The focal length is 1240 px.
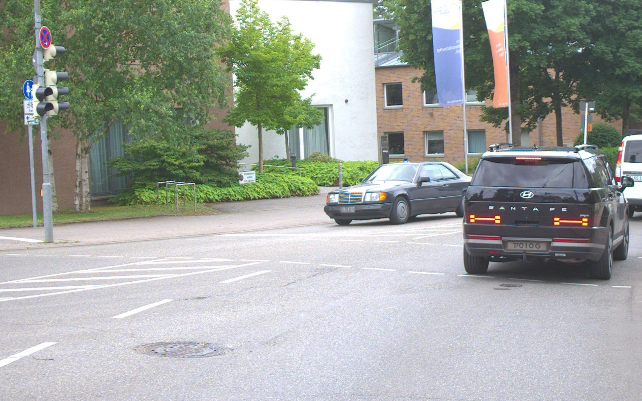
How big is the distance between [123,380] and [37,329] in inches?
113

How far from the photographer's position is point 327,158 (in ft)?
151

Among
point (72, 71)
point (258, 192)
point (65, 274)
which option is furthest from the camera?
point (258, 192)

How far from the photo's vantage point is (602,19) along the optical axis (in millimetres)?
51139

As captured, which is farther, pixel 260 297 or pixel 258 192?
pixel 258 192

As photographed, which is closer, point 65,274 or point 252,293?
point 252,293

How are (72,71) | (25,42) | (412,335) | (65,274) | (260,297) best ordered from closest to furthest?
(412,335)
(260,297)
(65,274)
(72,71)
(25,42)

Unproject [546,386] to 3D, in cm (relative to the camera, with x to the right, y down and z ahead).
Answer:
(162, 133, 896)

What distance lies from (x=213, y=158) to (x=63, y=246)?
13861 mm

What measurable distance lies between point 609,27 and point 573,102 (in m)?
18.5

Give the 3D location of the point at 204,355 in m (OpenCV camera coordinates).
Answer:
(-0.97, 1.28, 10.36)

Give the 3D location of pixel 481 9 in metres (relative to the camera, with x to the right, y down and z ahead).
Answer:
(6.20, -7.31, 47.86)

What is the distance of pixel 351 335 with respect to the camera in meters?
11.3

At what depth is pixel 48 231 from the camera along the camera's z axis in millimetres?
26232

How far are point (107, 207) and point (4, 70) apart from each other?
25.7 ft

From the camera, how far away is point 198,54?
29.6m

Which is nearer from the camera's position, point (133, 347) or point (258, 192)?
point (133, 347)

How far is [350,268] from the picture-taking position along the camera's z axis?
17361mm

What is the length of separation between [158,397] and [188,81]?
21.9 metres

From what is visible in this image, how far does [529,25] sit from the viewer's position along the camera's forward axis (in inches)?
1951

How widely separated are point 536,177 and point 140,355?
835 centimetres

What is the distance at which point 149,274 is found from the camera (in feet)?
54.7

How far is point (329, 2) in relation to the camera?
164 feet
